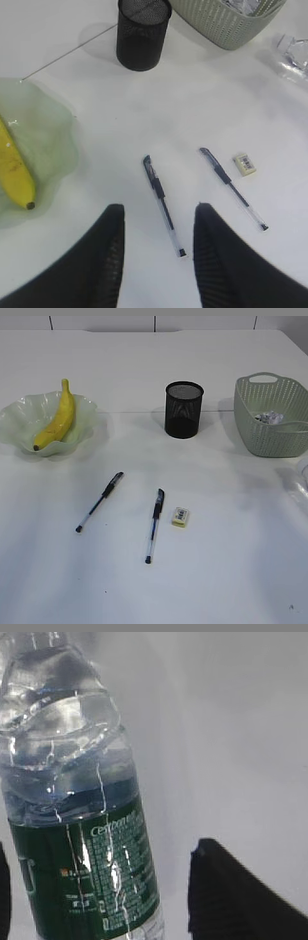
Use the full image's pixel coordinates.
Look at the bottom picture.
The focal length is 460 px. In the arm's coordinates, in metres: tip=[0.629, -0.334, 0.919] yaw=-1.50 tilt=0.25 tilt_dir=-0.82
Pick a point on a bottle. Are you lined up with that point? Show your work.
Bottle: at (77, 840)
Spot straight below the gripper: (62, 776)
Offset right in the picture ~ 0.005 m
Offset up in the picture ~ -0.025 m
Picture right, in the arm's axes = (cos(yaw), sin(yaw)) = (cos(-1.50), sin(-1.50)) = (0.071, -0.997)
Picture up, in the arm's axes = (-sin(yaw), cos(yaw)) = (0.997, 0.071)
Move = offset right * picture right + offset up * picture up = 0.005 * (0.071, -0.997) + (-0.025) * (0.997, 0.071) = (-0.025, -0.007) m
Target = tip + move = (0.629, -0.334) + (-0.025, -0.007) = (0.604, -0.341) m
Length of the move = sqrt((-0.025)**2 + (-0.007)**2) = 0.026 m
Lined up (within 0.02 m)? 0.026 >= 0.02, so no
